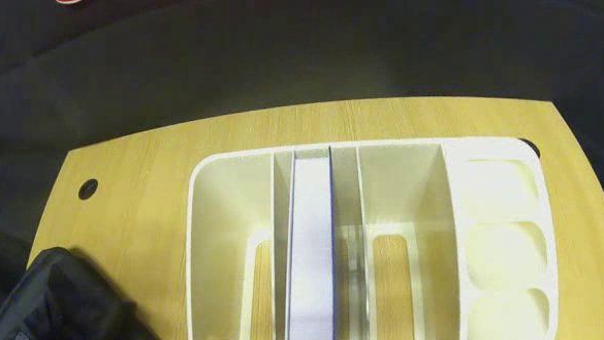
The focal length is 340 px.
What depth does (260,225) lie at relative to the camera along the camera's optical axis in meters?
0.44

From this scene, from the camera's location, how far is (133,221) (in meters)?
0.51

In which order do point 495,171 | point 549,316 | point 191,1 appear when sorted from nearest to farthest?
point 549,316
point 495,171
point 191,1

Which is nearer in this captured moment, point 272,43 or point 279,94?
point 272,43

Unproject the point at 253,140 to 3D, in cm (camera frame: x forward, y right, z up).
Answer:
(57.7, -8.4, 6.1)

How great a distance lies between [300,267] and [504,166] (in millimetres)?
225

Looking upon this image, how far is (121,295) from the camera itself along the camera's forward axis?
1.399 feet

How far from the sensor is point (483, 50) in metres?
0.39

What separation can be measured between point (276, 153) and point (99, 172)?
0.50 metres

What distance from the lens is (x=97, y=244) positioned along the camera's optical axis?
1.625 feet

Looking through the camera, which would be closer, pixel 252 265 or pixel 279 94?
pixel 252 265

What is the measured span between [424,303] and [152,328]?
37.6 cm

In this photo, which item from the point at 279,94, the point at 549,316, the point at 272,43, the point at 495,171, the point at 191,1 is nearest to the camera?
the point at 549,316

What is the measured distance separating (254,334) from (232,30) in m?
0.44

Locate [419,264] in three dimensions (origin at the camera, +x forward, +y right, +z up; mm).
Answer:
(387, 152, -130)

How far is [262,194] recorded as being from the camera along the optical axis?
0.38 metres

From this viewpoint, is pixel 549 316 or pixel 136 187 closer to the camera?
pixel 549 316

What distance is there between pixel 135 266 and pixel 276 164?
1.053ft

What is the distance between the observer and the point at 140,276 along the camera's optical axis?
44.2 centimetres

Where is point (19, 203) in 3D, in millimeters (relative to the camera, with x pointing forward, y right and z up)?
(646, -756, -52)

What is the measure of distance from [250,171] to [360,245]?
180 mm

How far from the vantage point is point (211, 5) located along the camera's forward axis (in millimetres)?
345

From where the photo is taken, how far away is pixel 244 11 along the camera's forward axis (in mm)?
360
